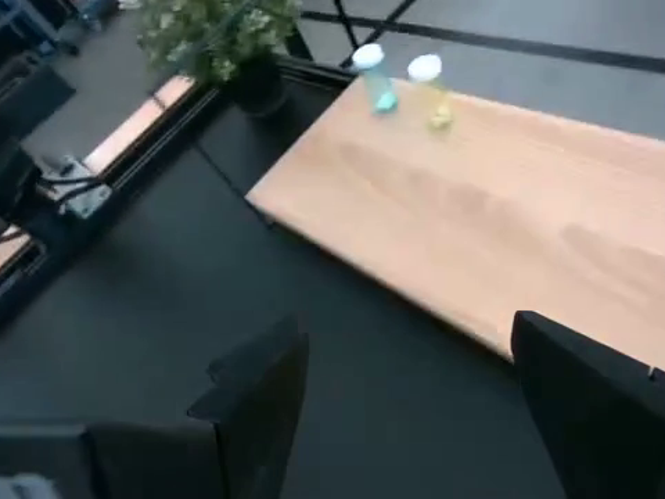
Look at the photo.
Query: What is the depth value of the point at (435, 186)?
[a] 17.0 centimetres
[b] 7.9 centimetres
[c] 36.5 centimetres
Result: [c]
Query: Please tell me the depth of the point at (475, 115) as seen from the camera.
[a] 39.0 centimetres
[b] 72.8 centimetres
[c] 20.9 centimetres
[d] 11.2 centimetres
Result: [a]
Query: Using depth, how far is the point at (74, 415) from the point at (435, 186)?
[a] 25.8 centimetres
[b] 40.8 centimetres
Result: [b]
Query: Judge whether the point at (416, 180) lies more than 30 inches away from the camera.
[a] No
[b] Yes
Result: [a]
